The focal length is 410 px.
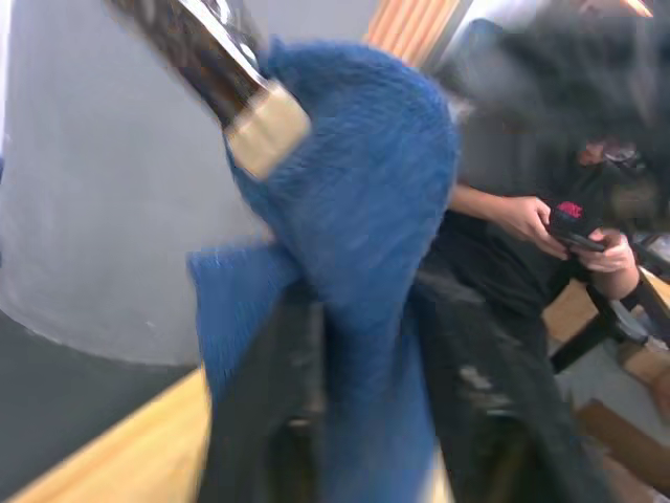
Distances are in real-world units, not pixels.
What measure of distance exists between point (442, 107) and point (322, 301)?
43 millimetres

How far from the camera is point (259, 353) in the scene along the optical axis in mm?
68

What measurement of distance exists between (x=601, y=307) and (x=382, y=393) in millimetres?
1018

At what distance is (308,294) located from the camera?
81 mm

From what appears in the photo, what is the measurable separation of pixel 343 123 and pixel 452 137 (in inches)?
0.80

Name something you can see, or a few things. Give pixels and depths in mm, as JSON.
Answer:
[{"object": "metal clip", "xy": [245, 99], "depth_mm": 83}]

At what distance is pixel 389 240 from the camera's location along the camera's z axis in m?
0.078

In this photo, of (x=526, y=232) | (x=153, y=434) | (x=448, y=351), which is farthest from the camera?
(x=526, y=232)

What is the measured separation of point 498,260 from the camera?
3.018 ft

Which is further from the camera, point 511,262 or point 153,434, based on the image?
point 511,262

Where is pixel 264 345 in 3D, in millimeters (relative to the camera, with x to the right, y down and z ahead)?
(-11, 15, 69)

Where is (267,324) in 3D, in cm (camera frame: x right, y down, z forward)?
(-1.1, 1.3, 7.4)

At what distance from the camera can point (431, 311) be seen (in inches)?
2.96

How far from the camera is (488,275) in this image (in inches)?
36.22

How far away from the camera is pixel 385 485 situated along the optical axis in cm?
9.4

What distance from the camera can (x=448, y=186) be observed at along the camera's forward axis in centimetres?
7.8

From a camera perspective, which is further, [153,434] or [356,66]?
[153,434]
